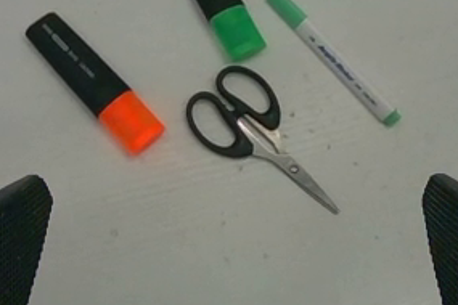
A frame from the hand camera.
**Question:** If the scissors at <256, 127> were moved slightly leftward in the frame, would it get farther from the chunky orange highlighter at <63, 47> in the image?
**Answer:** no

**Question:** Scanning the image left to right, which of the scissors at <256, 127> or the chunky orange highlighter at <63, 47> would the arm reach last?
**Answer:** the scissors

